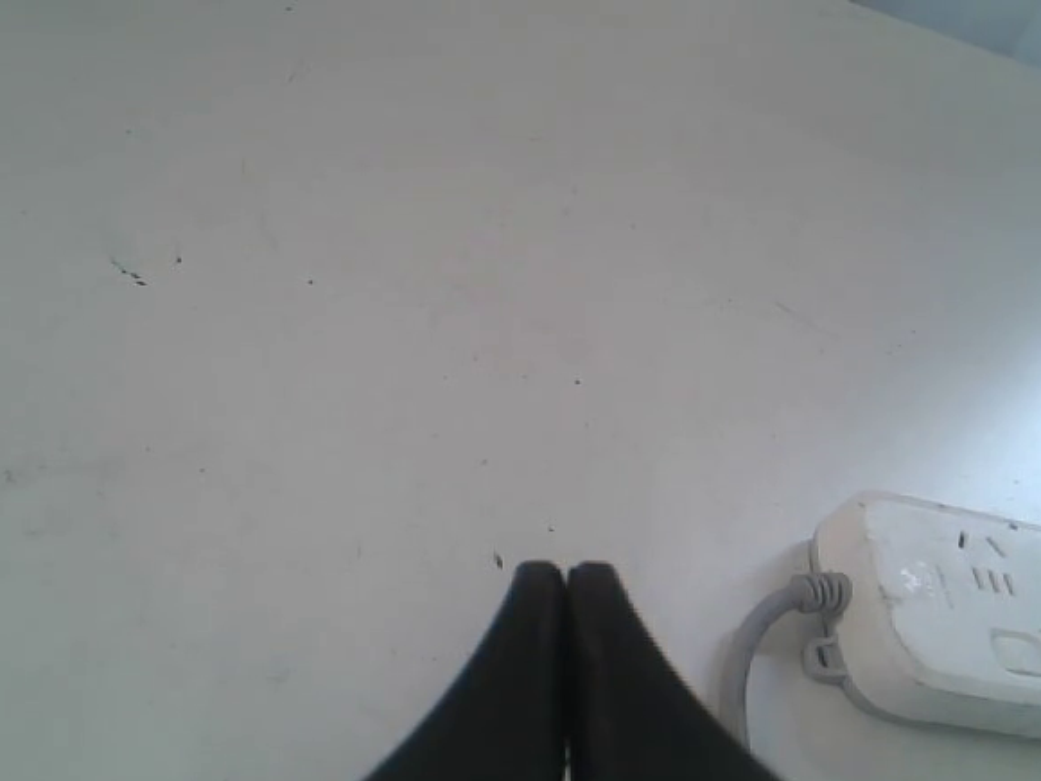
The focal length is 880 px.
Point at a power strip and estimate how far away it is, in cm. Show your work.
Pixel: (984, 620)
Endpoints: (960, 725), (989, 516)
Size in the image = sqrt((989 - 960)**2 + (725 - 516)**2) = 211 px
Physical size ~ 6.8 cm
Depth = focal length * physical size / size in the image = 880 * 6.8 / 211 = 28.4 cm
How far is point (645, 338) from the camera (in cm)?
32.8
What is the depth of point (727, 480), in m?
0.29
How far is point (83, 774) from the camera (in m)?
0.17
